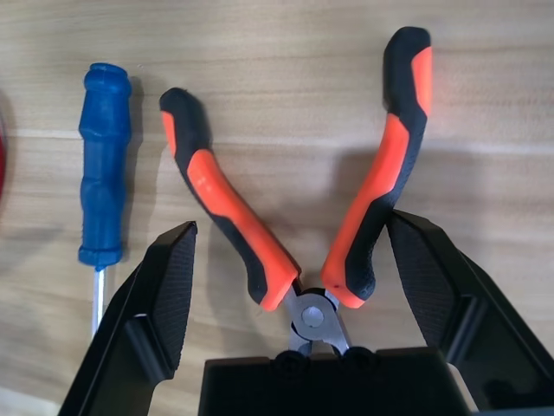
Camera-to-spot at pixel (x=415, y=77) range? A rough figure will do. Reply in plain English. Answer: Roughly 12 cm from the viewpoint.
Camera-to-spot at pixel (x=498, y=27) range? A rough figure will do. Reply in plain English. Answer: Roughly 13 cm from the viewpoint.
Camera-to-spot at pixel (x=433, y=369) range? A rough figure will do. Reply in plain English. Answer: Roughly 6 cm from the viewpoint.
